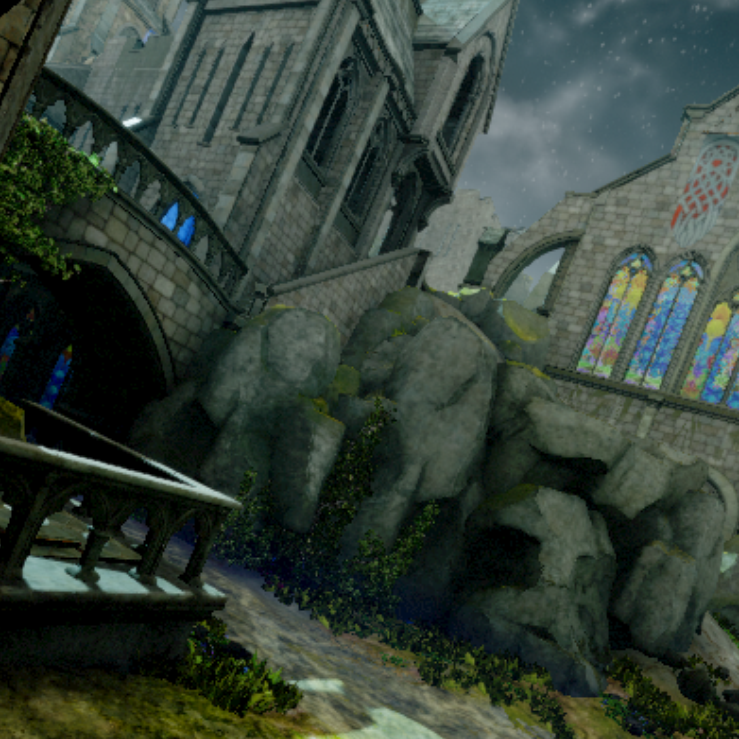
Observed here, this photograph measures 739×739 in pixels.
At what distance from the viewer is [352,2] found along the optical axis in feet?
73.4

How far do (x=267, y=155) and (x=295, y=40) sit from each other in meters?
4.99

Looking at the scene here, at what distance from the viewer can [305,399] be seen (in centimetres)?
1548

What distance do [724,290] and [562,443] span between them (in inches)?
733

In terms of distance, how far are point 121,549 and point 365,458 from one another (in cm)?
1048

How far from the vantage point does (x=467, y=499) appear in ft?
52.1

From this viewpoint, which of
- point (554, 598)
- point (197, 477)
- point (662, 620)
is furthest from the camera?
point (662, 620)

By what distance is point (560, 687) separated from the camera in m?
12.8

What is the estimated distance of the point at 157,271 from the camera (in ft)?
47.3

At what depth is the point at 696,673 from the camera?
14.7 meters

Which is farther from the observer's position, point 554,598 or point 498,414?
point 498,414

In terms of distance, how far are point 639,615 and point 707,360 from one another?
52.8 m

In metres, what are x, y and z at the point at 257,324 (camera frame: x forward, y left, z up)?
(15.94, 2.97, 1.13)

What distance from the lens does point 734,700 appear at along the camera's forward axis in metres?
15.1

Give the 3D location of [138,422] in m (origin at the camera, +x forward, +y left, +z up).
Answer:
(15.26, 6.06, -1.40)

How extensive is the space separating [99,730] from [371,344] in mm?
20161

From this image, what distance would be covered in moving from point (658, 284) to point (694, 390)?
36897 millimetres

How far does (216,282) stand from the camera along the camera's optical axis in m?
16.0

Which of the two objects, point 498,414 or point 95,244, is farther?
point 498,414

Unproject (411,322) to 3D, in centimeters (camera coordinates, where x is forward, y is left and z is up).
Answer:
(2470, -154, 173)

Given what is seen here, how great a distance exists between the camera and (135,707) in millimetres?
4338

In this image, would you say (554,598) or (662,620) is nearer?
(554,598)

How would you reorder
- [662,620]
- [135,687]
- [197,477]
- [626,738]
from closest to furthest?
1. [135,687]
2. [626,738]
3. [197,477]
4. [662,620]
